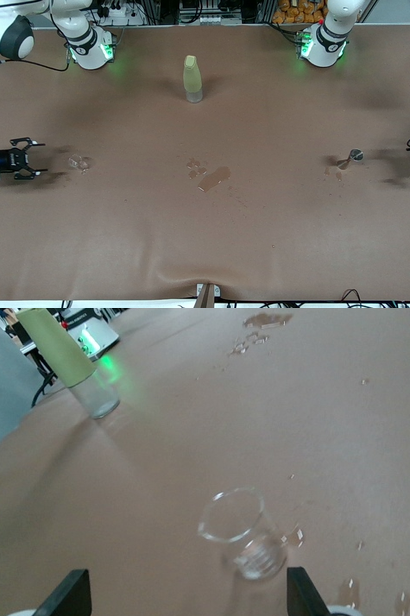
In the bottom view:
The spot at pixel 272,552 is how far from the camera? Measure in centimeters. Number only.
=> 27.7
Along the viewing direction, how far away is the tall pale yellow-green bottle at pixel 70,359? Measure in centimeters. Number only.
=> 62.5
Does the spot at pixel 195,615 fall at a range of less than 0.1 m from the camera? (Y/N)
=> N
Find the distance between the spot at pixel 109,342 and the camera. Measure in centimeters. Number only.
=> 116.1
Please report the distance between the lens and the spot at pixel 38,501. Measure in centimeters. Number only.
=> 55.4
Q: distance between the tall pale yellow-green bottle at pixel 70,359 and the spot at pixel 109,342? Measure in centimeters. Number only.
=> 58.8
